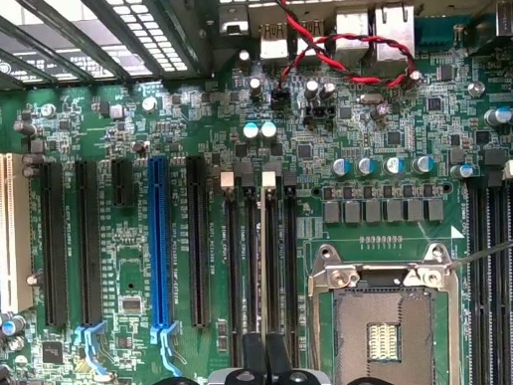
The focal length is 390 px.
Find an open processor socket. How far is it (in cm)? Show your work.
Pixel: (383, 330)
Opposite edges: (308, 328), (459, 325)
Apparent span = sqrt((459 - 308)**2 + (328 - 325)**2) = 151 px
Real span ~ 7.7 cm
Depth = focal length * real span / apparent span = 390 * 7.7 / 151 = 19.9 cm
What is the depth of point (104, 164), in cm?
21.8
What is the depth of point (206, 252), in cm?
20.8
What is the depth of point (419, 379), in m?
0.201
